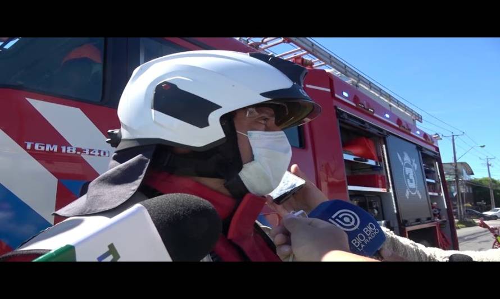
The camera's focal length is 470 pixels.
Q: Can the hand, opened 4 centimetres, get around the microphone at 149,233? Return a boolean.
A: False
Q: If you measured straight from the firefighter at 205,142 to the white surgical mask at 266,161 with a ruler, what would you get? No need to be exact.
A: 11 centimetres.
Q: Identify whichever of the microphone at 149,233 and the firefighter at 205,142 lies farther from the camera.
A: The firefighter.
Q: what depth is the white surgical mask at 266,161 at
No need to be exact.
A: 77 centimetres.
